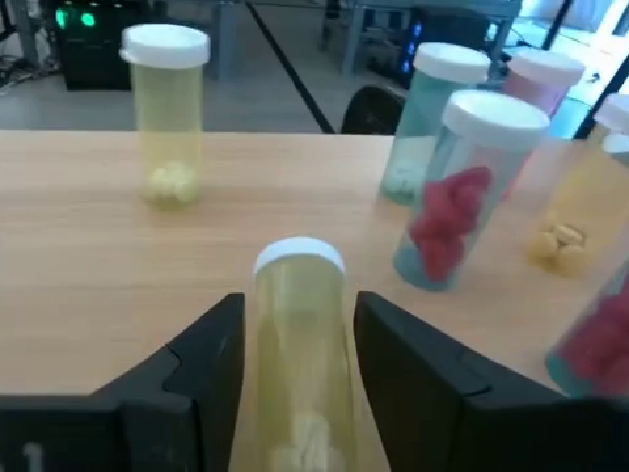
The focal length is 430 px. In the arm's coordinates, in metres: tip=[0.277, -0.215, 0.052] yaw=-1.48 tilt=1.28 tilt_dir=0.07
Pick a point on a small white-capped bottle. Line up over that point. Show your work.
Small white-capped bottle: pixel (299, 344)
Spot straight below the gripper: (301, 310)
Error right in the image ≈ -0.001 m
Error up in the image ≈ -0.014 m
Image right, in the arm's axes = (cos(yaw), sin(yaw)) = (cos(-1.48), sin(-1.48)) = (0.091, -0.996)
Image up, in the arm's axes = (-sin(yaw), cos(yaw)) = (0.996, 0.091)
Move = error right × image right + error up × image up = -0.001 × (0.091, -0.996) + (-0.014) × (0.996, 0.091) = (-0.014, 0.000) m
Goal = tip + move = (0.277, -0.215) + (-0.014, 0.000) = (0.263, -0.215) m
Length of the move = √((-0.014)² + 0.000²) = 0.014 m
Lined up before the move (within 0.02 m)? 0.014 < 0.02, so yes
